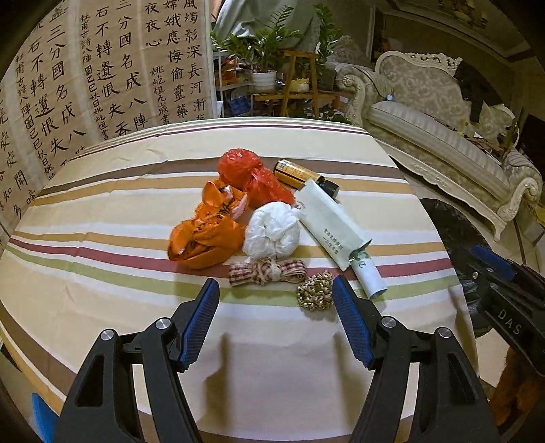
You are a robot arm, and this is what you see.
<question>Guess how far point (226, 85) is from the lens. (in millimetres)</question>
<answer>1094 millimeters, roughly.</answer>
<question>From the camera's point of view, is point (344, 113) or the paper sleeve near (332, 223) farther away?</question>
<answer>That would be point (344, 113).</answer>
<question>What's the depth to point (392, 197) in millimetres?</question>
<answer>Looks like 220 millimeters.</answer>
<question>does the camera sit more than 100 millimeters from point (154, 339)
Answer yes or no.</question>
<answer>No.</answer>
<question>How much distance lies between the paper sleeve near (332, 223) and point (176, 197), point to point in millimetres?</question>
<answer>Straight line: 168 millimeters.</answer>
